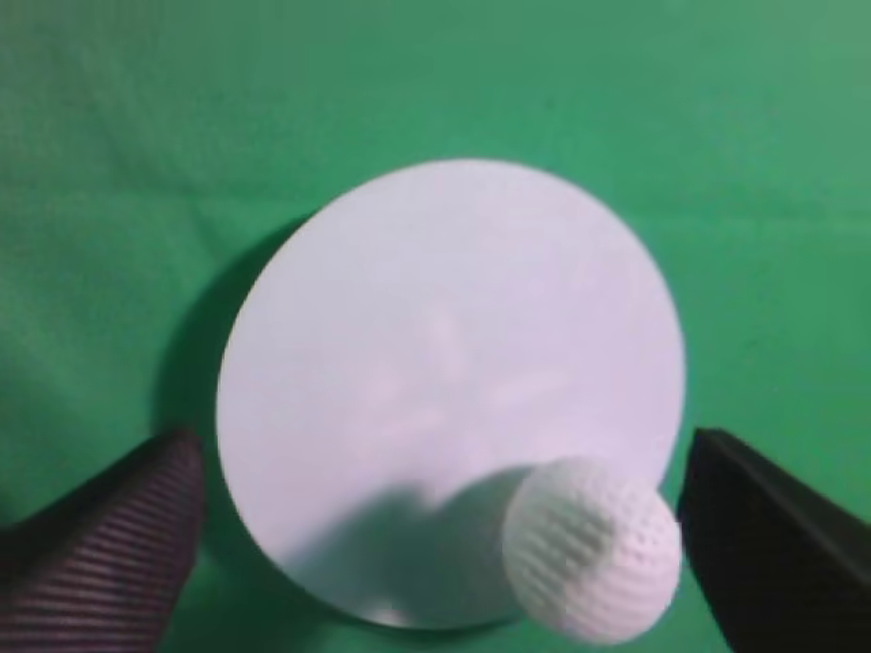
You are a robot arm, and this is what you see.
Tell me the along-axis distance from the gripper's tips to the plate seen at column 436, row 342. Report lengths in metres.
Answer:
Close to 0.050 metres.
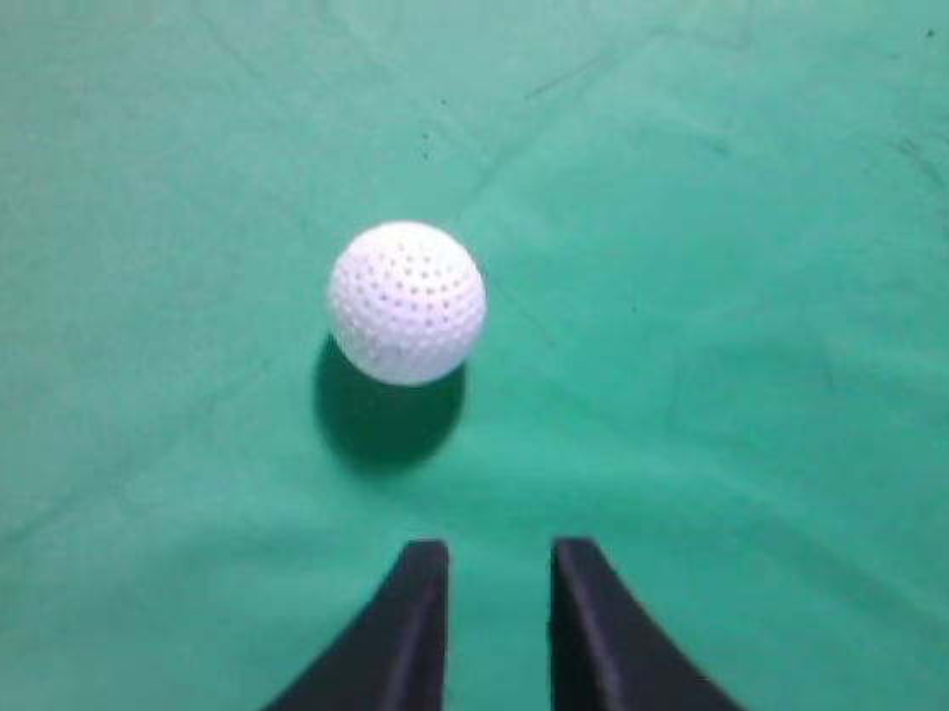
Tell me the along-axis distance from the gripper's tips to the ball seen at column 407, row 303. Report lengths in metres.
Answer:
Close to 0.087 metres.
